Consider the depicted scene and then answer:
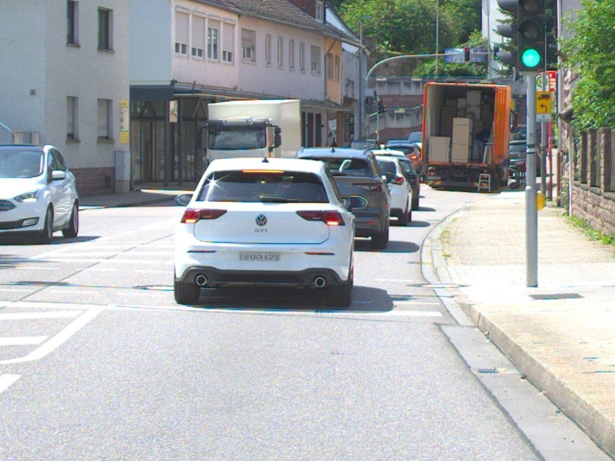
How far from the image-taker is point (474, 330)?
18.7 metres

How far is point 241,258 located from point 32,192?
1415 cm

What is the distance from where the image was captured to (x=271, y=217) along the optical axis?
19.9 meters

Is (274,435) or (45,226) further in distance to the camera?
(45,226)

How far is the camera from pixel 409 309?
67.0ft

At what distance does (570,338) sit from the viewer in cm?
1649

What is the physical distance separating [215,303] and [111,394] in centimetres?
739

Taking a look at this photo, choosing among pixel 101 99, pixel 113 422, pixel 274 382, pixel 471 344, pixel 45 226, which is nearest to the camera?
pixel 113 422

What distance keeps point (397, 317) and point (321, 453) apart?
8985 mm

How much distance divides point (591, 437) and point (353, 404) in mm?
1936

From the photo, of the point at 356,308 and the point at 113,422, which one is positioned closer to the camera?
the point at 113,422

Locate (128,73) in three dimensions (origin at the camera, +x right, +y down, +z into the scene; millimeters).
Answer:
(-5806, -5065, 68351)

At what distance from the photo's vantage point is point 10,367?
14.5 m

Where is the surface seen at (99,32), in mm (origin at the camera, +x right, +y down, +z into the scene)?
(-6441, -6090, 65269)

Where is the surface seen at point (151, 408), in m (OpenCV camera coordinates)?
(-0.93, 1.06, 12.59)

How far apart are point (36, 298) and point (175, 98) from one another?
55.0 meters

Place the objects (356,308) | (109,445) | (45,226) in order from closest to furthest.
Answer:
(109,445) → (356,308) → (45,226)

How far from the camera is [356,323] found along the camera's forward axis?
61.6 ft

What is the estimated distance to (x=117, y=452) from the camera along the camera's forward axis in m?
10.8

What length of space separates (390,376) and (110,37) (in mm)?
52337

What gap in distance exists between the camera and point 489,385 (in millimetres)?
14402

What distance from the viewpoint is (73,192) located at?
34.2 m

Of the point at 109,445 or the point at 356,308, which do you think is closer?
the point at 109,445
